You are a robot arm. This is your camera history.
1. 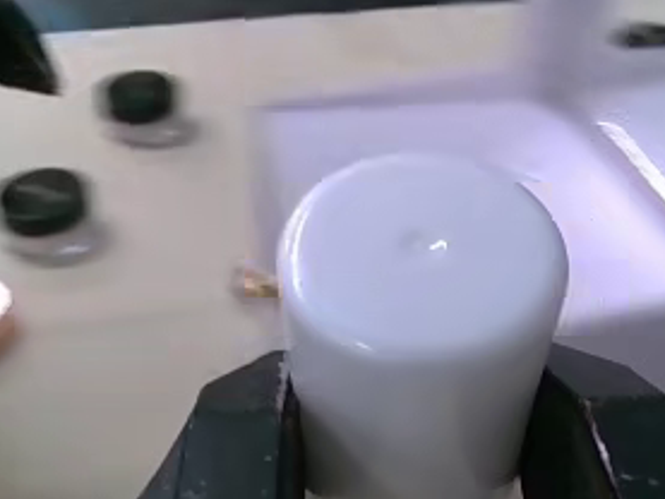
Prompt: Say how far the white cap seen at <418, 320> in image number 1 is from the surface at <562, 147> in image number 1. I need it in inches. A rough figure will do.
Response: 12 in.

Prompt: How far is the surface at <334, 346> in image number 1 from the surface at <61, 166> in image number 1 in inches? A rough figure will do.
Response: 21 in.

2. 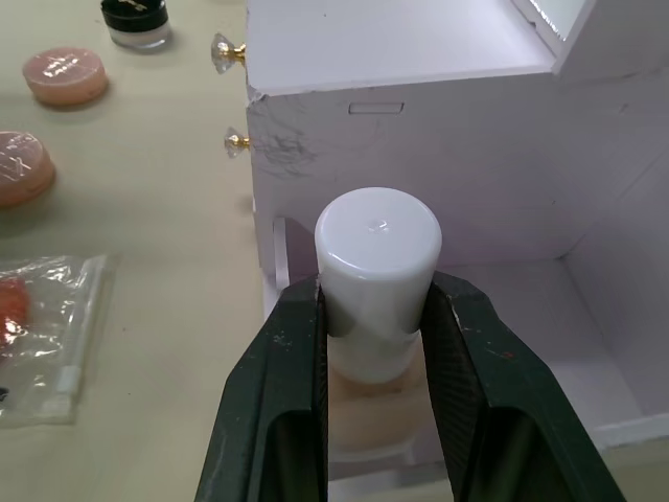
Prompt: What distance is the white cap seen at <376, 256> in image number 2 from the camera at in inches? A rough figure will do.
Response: 3 in.

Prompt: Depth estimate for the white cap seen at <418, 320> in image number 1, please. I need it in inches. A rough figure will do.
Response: 3 in.

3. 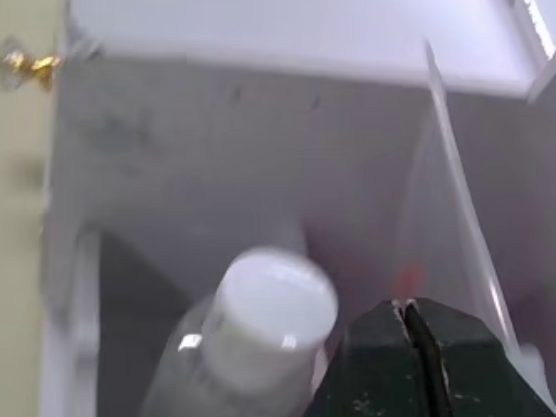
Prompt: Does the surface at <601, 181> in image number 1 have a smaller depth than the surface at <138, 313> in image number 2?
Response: Nope.

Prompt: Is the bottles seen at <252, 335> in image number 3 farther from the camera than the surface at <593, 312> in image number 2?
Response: Nope.

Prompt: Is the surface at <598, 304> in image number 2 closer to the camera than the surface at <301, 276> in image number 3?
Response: Nope.

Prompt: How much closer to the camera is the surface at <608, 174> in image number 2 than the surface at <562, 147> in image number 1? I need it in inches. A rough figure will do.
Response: 7 in.

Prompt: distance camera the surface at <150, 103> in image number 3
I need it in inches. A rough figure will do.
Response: 6 in.

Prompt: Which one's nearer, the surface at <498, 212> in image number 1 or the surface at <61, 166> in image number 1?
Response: The surface at <498, 212> in image number 1.

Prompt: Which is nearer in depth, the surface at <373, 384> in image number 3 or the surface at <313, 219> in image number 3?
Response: The surface at <373, 384> in image number 3.

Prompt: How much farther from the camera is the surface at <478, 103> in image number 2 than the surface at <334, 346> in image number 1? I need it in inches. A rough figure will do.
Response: 3 in.

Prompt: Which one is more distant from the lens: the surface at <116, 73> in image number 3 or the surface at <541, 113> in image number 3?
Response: The surface at <541, 113> in image number 3.

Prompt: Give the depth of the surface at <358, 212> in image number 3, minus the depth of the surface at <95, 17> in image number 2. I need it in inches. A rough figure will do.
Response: -8 in.

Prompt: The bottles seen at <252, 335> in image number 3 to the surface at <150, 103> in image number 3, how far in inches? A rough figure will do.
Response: 2 in.

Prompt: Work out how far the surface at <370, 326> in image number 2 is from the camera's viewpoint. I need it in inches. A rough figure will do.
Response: 3 in.

